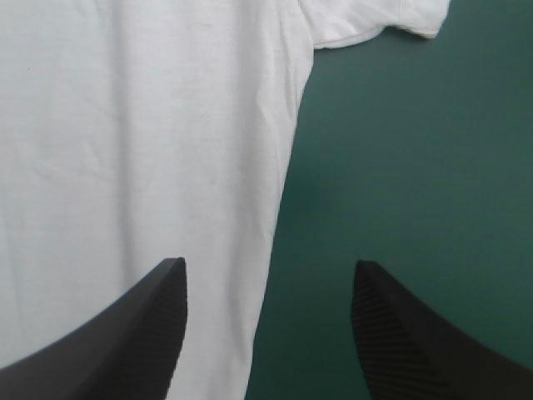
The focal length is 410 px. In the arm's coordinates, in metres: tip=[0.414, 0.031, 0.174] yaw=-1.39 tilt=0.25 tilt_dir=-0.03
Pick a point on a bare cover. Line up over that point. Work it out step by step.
Bare cover: at (275, 108)
Going straight down, the gripper lands at: (258, 220)
Gap right in the picture ≈ 0.009 m
Gap up in the picture ≈ 0.058 m
Picture right, in the arm's axes = (cos(yaw), sin(yaw)) = (cos(-1.39), sin(-1.39)) = (0.180, -0.984)
Picture up, in the arm's axes = (-sin(yaw), cos(yaw)) = (0.984, 0.180)
Move = gap right × picture right + gap up × picture up = 0.009 × (0.180, -0.984) + 0.058 × (0.984, 0.180) = (0.059, 0.002) m
Target = tip + move = (0.414, 0.031) + (0.059, 0.002) = (0.473, 0.033) m
Distance to move = √(0.059² + 0.002²) = 0.059 m
Lined up before the move (within 0.02 m)? 0.059 ≥ 0.02, so no
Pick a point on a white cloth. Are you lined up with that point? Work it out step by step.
White cloth: at (142, 125)
Going straight down, the gripper lands at: (258, 220)
Gap right in the picture ≈ -0.058 m
Gap up in the picture ≈ 0.048 m
Picture right, in the arm's axes = (cos(yaw), sin(yaw)) = (cos(-1.39), sin(-1.39)) = (0.180, -0.984)
Picture up, in the arm's axes = (-sin(yaw), cos(yaw)) = (0.984, 0.180)
Move = gap right × picture right + gap up × picture up = -0.058 × (0.180, -0.984) + 0.048 × (0.984, 0.180) = (0.037, 0.066) m
Target = tip + move = (0.414, 0.031) + (0.037, 0.066) = (0.451, 0.097) m
Distance to move = √(0.037² + 0.066²) = 0.076 m
Lined up (within 0.02 m)? 0.076 ≥ 0.02, so no
